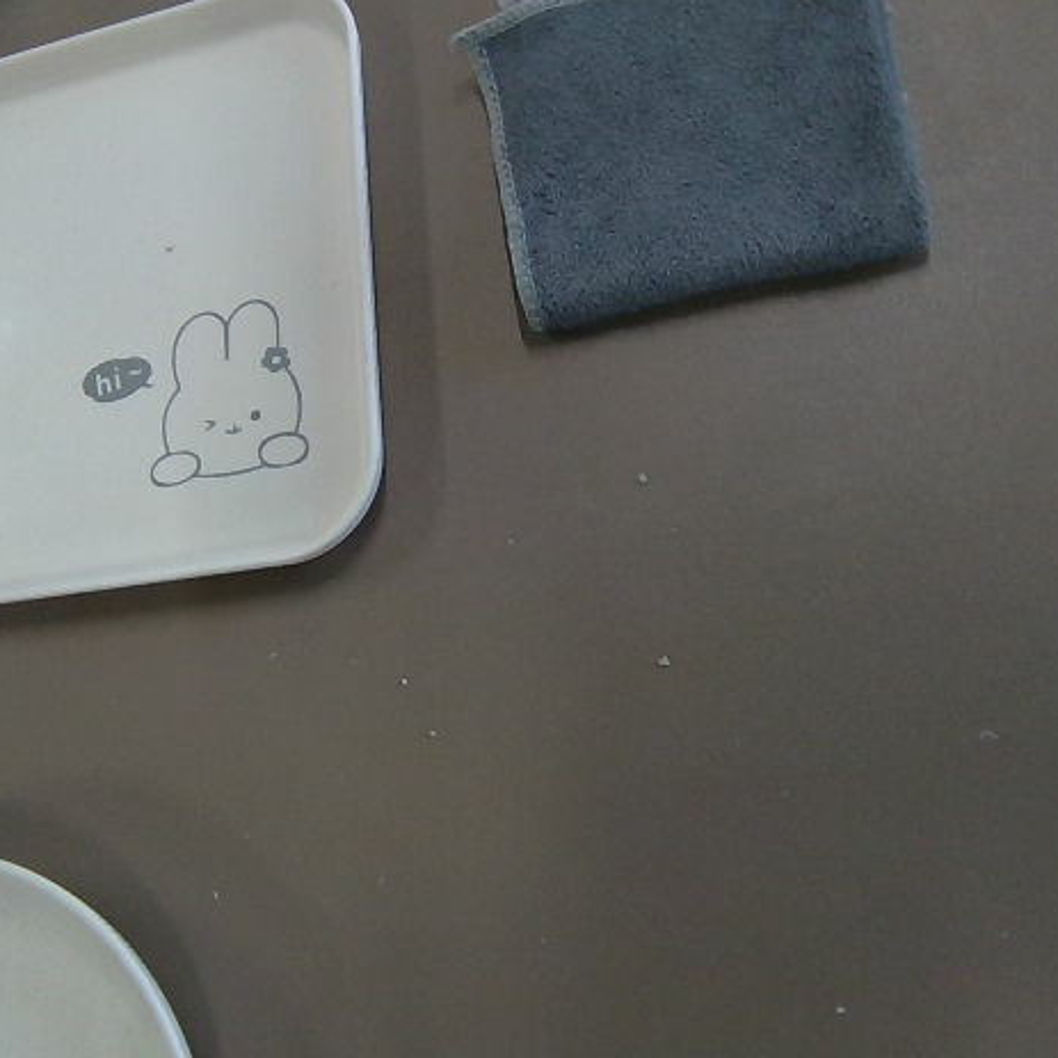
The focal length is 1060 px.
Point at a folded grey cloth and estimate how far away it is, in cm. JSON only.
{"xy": [711, 133], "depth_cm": 32.9}
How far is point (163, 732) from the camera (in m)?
0.347
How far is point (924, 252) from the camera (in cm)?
31.1
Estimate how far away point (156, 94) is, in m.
0.409
